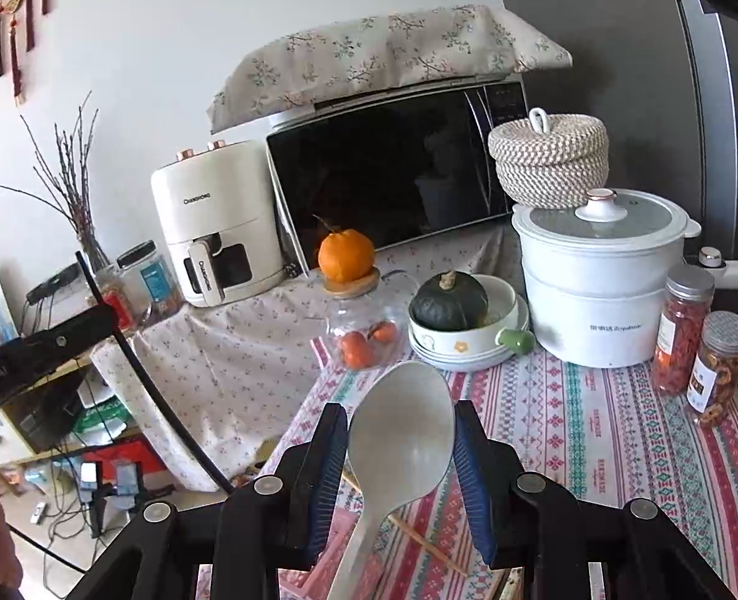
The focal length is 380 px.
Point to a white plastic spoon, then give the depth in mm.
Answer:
(399,447), 126 mm

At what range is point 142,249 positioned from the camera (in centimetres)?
68.7

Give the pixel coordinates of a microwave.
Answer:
(393,171)

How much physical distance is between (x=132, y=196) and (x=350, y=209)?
618mm

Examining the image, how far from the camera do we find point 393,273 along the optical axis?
0.584 meters

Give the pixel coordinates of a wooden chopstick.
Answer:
(429, 545)

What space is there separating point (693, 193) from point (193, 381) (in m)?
0.996

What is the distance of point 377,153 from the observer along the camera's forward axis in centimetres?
58.4

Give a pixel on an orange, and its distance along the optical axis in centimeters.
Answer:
[346, 254], 51.9 centimeters

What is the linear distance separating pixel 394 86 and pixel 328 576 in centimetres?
62.0

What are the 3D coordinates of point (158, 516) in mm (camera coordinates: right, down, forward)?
(-47, 46, 64)

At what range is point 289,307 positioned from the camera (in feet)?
2.344

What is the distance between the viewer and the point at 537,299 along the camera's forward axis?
448 millimetres

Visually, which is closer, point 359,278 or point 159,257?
point 359,278

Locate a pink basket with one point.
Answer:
(331, 561)

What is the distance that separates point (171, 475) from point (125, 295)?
0.524 meters

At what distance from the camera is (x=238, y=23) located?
70.7cm

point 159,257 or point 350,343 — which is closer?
point 350,343

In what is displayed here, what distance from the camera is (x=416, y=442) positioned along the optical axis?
126 mm

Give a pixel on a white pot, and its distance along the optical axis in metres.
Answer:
(603,288), 0.352 metres

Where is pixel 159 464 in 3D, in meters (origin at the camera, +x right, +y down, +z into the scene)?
(-0.601, 0.453, 0.888)

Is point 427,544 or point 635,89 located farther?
point 635,89

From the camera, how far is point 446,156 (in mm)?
604
